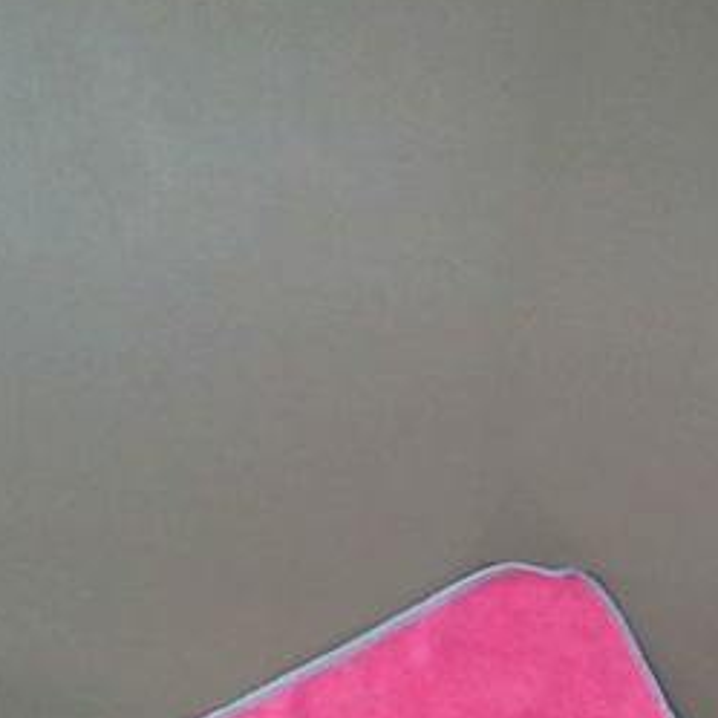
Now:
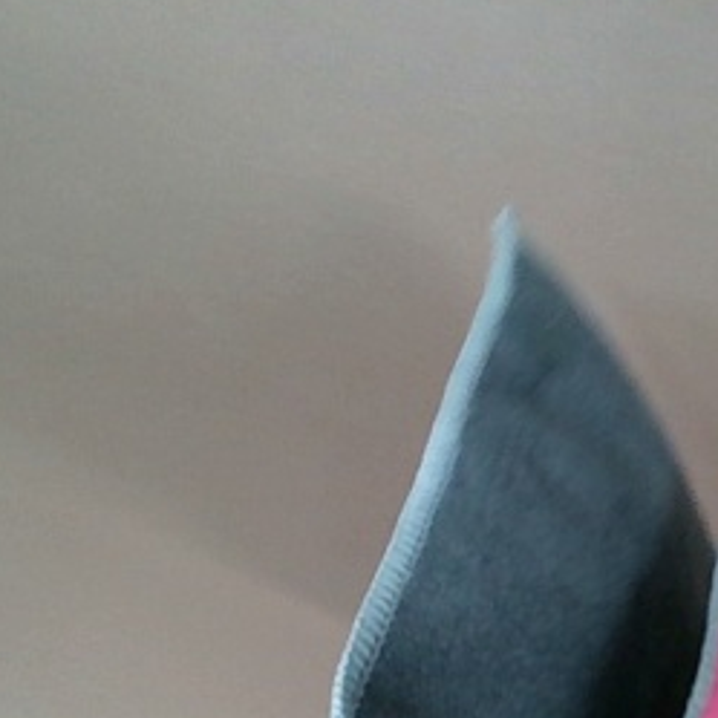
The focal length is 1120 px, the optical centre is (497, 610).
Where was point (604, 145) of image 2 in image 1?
[45, 276]
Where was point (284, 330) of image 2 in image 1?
out of view
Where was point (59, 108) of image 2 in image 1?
out of view
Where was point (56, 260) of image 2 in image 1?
out of view
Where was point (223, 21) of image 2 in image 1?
out of view
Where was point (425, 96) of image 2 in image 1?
out of view
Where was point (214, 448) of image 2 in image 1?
out of view
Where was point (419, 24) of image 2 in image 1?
out of view
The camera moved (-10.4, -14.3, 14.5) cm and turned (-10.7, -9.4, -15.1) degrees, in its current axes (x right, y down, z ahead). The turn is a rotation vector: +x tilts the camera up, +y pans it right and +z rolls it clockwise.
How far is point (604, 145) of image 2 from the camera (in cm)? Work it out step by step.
Same point in image 1: (45, 276)
Lens distortion: small
Corrected for the turn = (45, 276) rotated by (10.7, 9.4, 15.1) degrees = (349, -34)
Shift in x = 349 - 604 = -255 px
Pixels from centre = 349 - 497 = -148 px
Depth = (focal length * move right - pixels from centre * move ahead) / shift = (1120 * (-10.4) - (-148) * 14.5) / (-255) = (-11648 - (-2146)) / (-255) = -9502 / (-255) = 37.3 cm
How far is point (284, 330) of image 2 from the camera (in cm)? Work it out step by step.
Same point in image 1: out of view, so can't triangulate
Estimated depth ~ 42.3 cm
